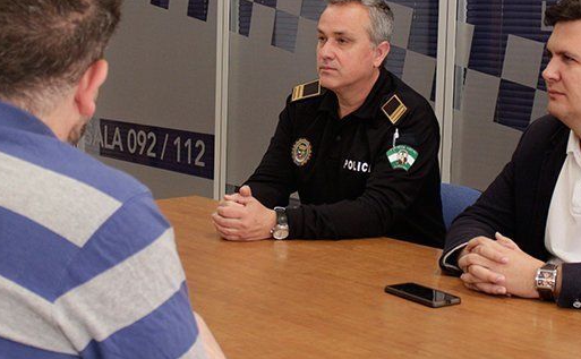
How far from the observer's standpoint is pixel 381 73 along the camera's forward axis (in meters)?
3.36

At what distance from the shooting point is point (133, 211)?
4.12 ft

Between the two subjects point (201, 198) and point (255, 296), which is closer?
point (255, 296)

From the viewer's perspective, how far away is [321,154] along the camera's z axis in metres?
3.36

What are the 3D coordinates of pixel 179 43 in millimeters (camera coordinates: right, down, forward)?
(-544, -665, 5263)

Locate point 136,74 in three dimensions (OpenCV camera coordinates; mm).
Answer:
(-784, -536, 5457)

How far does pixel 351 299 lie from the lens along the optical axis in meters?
2.25

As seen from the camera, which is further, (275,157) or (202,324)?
(275,157)

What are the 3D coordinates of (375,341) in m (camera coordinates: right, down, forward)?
(0.15, 0.29, 1.96)

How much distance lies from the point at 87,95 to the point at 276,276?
113 centimetres

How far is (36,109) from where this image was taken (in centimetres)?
135

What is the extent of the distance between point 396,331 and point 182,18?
3.46 metres

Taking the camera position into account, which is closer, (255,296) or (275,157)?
(255,296)

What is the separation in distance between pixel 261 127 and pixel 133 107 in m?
0.90

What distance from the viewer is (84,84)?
1.38 meters

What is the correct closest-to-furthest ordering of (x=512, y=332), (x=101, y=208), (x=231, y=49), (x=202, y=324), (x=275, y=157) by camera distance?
(x=101, y=208) < (x=202, y=324) < (x=512, y=332) < (x=275, y=157) < (x=231, y=49)

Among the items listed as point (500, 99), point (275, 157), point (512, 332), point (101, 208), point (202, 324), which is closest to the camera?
point (101, 208)

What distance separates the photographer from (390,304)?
2229mm

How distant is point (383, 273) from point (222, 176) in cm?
264

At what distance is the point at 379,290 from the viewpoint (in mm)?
2342

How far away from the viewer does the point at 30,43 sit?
1.32m

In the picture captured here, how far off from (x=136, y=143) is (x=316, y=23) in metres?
1.36

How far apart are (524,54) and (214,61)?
1654 mm
